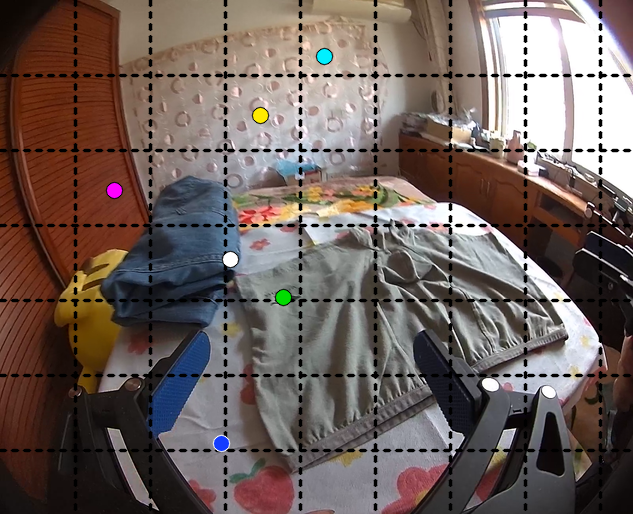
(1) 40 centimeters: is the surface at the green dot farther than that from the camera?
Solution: No
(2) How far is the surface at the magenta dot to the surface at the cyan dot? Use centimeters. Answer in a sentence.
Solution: A string stretched from the surface at the magenta dot to the surface at the cyan dot would measure 181.4 centimeters.
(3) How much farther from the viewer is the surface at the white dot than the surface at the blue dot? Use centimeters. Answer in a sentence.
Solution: How much farther the surface at the white dot is than the surface at the blue dot from the camera: 10.4 centimeters.
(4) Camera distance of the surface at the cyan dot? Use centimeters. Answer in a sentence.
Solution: The z-distance from the camera to the surface at the cyan dot is 144.2 centimeters.
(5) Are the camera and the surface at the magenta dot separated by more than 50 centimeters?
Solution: Yes
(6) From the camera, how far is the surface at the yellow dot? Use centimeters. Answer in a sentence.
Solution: The surface at the yellow dot has a depth from the camera of 166.4 centimeters.
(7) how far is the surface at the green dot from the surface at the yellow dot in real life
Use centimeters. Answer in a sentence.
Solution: The vector from the surface at the yellow dot to the surface at the green dot has a length of 188.7 centimeters.
